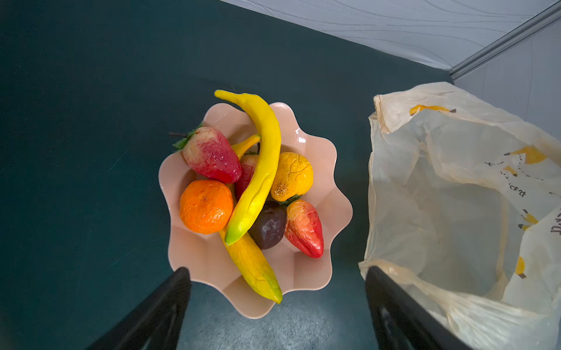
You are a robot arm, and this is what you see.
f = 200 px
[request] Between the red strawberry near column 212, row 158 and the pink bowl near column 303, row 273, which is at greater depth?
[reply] pink bowl
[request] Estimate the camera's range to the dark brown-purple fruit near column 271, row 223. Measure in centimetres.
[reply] 24.6
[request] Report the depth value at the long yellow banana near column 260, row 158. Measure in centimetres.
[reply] 24.5
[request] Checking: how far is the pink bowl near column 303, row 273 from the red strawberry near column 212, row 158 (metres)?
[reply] 0.179
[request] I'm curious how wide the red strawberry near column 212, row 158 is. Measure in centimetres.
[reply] 4.7
